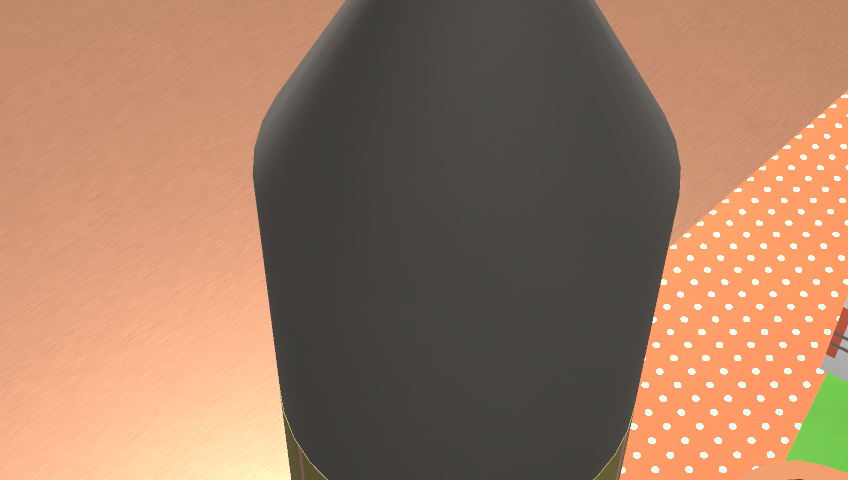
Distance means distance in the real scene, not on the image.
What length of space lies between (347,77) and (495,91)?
0.029 metres

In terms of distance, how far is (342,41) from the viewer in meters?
0.274

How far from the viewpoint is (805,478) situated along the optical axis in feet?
1.647

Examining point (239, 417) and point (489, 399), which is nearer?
point (489, 399)

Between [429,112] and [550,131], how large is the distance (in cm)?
2.2

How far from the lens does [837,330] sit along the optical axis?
1.745ft

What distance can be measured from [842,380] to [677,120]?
972 mm

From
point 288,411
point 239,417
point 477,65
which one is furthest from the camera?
point 239,417

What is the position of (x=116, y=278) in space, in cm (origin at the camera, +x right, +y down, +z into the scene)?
(-28.4, 3.6, 137.0)

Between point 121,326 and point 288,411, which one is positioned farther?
point 121,326

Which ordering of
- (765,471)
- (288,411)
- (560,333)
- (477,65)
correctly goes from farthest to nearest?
(765,471) → (288,411) → (560,333) → (477,65)

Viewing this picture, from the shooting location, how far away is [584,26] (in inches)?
10.56

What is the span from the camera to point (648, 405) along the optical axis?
543mm

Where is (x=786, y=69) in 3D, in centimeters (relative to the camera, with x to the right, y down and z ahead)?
(37.8, -17.8, 154.8)

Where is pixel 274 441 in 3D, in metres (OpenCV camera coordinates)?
(-0.127, 0.171, 1.261)

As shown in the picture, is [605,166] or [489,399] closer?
[605,166]

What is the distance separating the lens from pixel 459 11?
0.833 ft

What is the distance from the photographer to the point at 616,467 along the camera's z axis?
0.362 m

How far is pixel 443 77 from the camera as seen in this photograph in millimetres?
259

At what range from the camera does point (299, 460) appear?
35.8 cm

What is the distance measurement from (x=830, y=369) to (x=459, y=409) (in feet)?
0.945

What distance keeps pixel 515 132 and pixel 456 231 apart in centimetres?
2.1

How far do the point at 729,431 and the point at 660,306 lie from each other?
0.059 m
